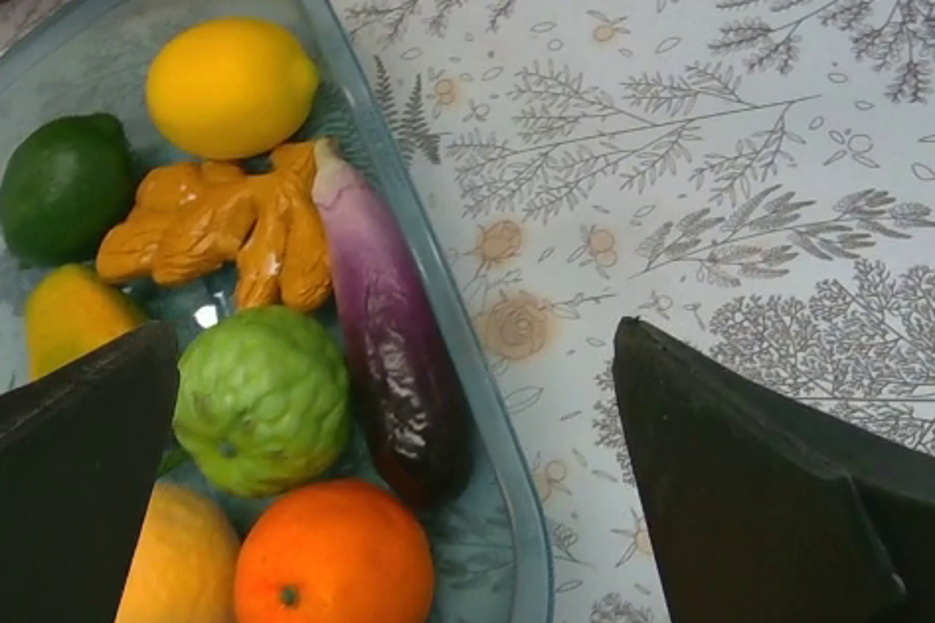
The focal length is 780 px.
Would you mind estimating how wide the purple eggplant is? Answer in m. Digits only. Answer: 0.036
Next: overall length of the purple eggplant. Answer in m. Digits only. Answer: 0.170
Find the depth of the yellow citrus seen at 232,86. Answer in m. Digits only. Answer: 0.354
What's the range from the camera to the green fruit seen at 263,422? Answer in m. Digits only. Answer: 0.287
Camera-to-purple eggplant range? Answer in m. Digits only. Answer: 0.301
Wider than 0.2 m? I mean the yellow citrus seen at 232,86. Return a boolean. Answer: False
